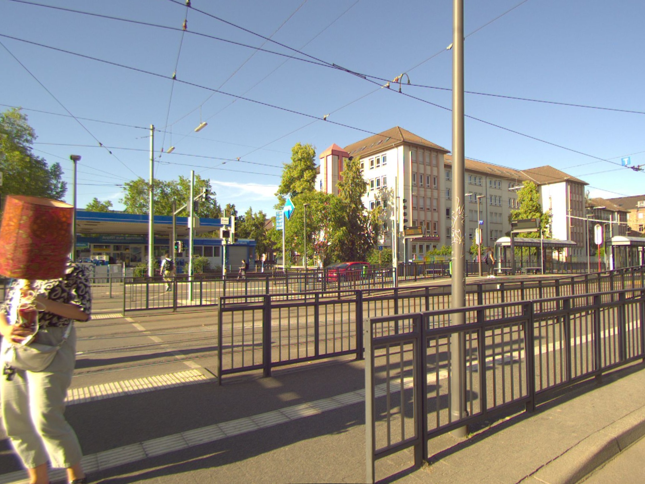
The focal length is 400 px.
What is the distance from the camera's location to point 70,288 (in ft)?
8.00

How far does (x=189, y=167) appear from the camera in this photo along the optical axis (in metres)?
14.3

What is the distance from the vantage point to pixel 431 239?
58.1m

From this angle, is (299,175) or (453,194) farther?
(299,175)

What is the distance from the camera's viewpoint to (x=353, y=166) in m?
53.0

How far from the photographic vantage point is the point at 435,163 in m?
59.1

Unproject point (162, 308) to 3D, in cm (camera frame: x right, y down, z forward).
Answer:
(-438, 176, 1102)

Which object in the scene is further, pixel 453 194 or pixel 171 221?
pixel 171 221

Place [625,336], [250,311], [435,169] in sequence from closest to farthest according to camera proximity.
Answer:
[625,336] → [250,311] → [435,169]

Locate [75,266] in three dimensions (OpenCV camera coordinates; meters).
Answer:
(-1.51, 0.14, 2.47)

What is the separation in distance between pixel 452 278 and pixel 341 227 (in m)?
43.3

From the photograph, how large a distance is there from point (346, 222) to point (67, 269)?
166 feet

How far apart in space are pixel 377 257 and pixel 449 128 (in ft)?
144

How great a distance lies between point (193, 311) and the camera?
35.4 feet

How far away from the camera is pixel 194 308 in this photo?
11.2 metres

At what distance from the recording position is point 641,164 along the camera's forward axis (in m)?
16.7

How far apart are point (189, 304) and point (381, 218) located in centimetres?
4901

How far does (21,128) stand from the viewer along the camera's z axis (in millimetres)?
44239

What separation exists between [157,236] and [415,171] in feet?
117

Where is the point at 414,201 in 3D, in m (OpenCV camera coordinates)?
(13.27, -5.63, 56.64)

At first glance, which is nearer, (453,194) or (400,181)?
(453,194)

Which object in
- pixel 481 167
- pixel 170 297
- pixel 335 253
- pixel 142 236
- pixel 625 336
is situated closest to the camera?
pixel 625 336

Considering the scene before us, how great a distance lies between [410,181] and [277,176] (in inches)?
852
